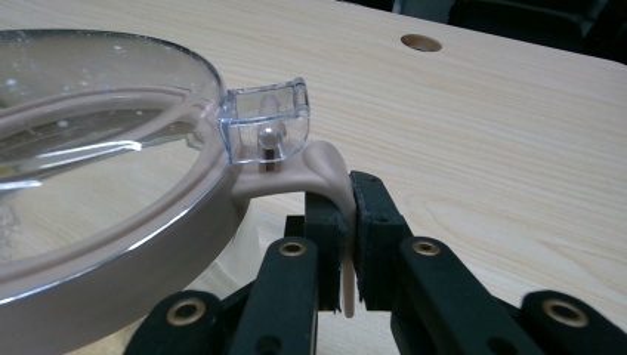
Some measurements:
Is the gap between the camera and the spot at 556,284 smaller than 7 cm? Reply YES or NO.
NO

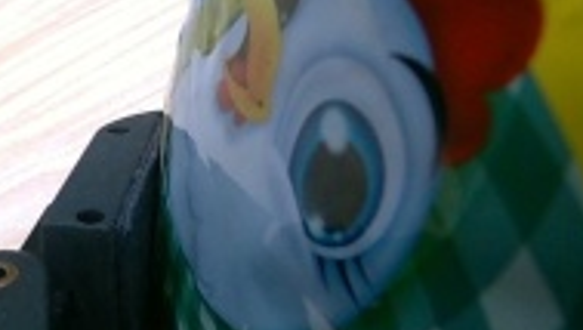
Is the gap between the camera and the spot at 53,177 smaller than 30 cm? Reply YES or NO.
YES

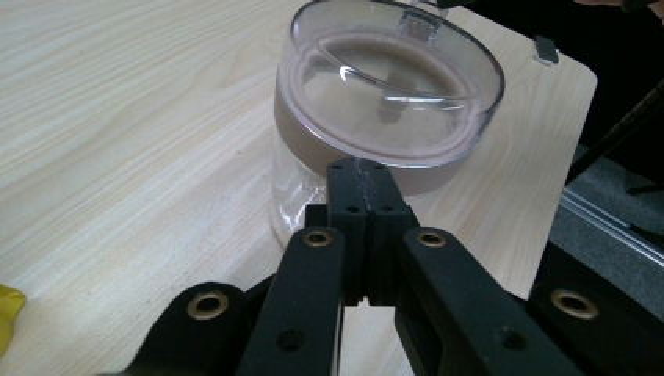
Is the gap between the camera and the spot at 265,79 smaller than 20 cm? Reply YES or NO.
NO

